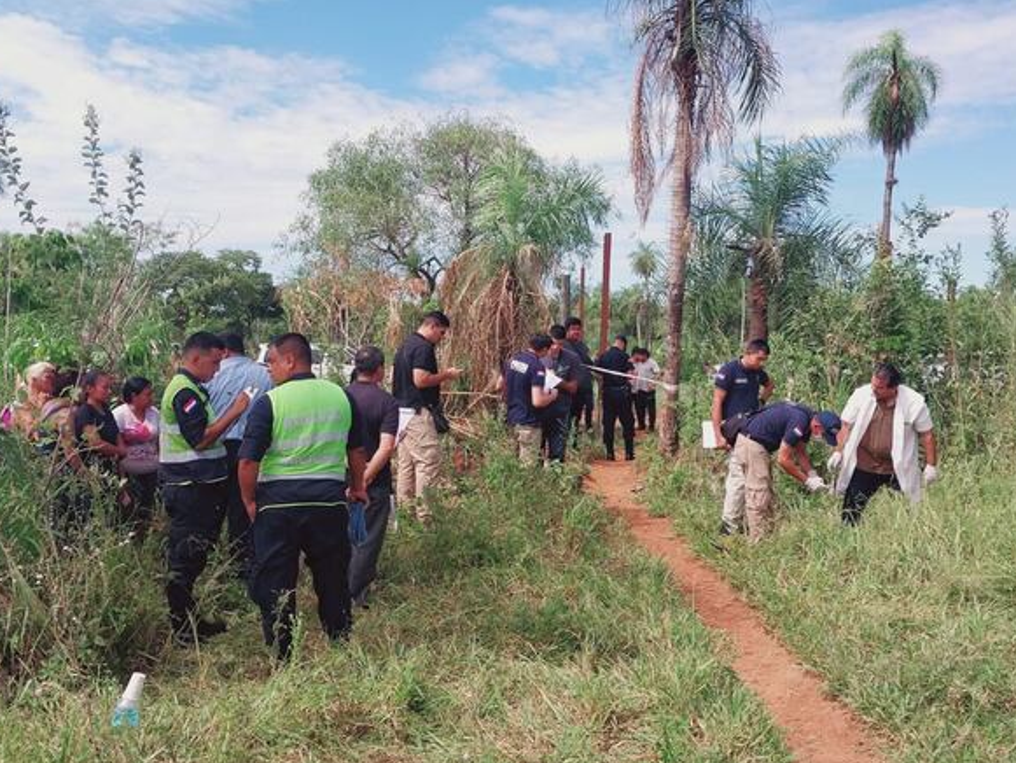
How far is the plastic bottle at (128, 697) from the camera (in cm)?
341.2
